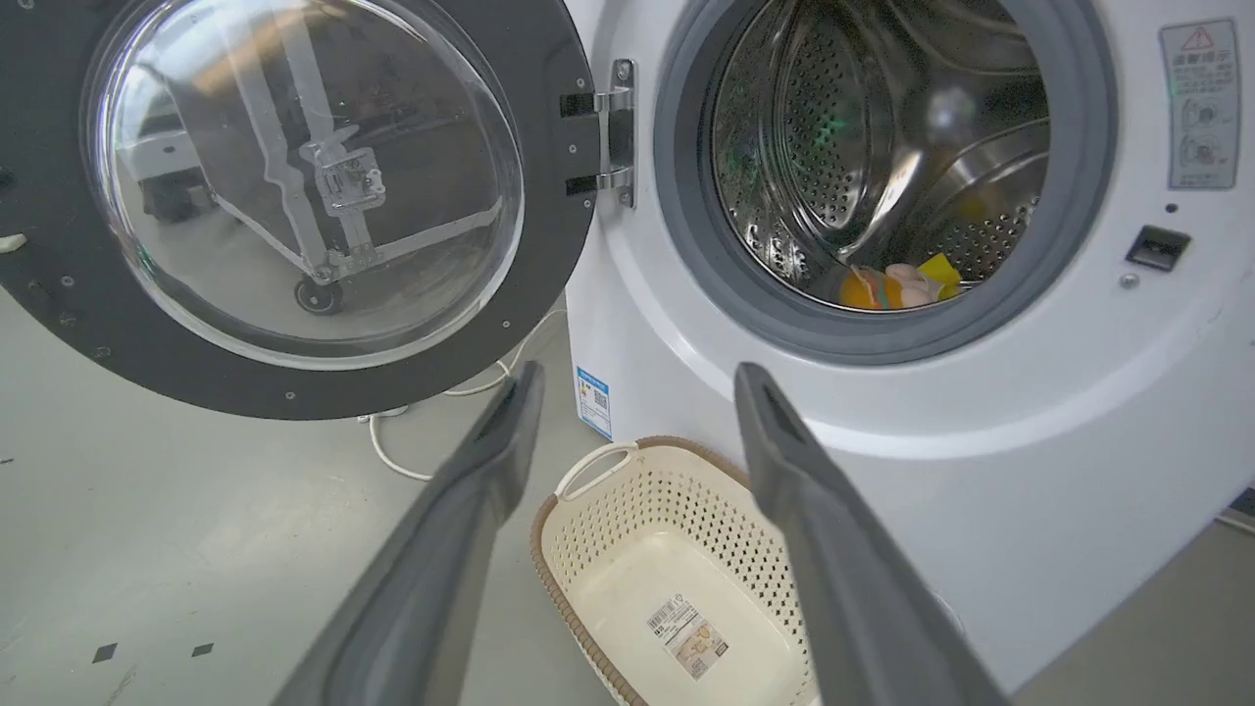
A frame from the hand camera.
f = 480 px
Prompt: Which is farther from the spot the photo was taken from, the basket at (x=660, y=557) or the barcode sticker at (x=690, y=638)?
Response: the basket

Prompt: For a two-finger grasp, how wide is the barcode sticker at (x=690, y=638)? Report lengths in centimetres. Spell it out.
Response: five centimetres

